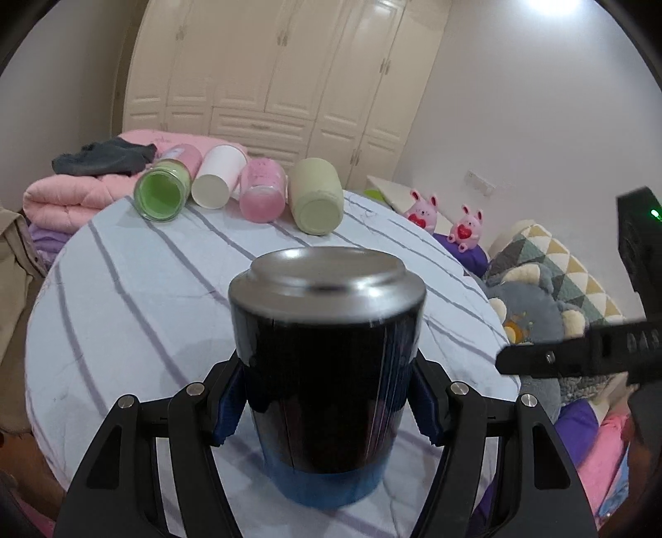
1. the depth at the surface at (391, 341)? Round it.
Roughly 3 inches
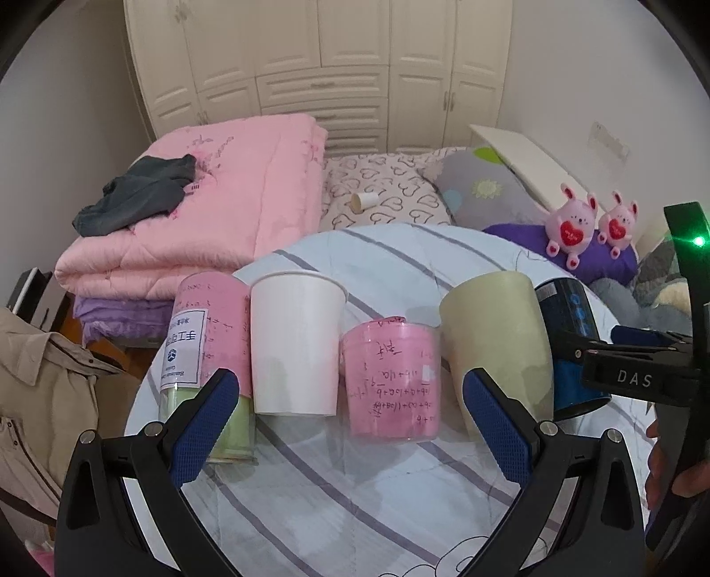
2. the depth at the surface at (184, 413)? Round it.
Roughly 3 inches
